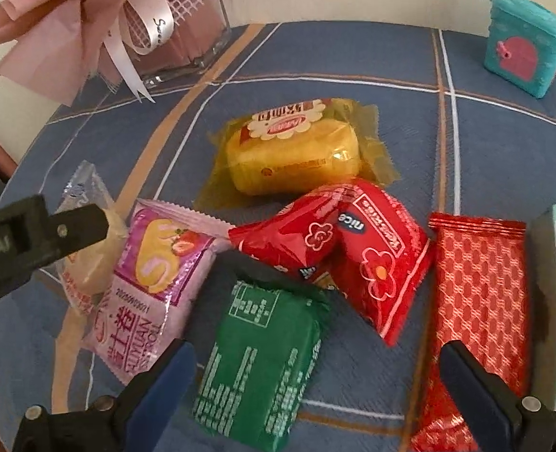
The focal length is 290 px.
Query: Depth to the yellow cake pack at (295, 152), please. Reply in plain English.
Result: 0.141 metres.
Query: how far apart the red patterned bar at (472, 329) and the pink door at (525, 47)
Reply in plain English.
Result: Approximately 0.251 metres.
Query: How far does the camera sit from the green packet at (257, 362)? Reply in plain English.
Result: The camera is 0.110 metres from the green packet at (257, 362).
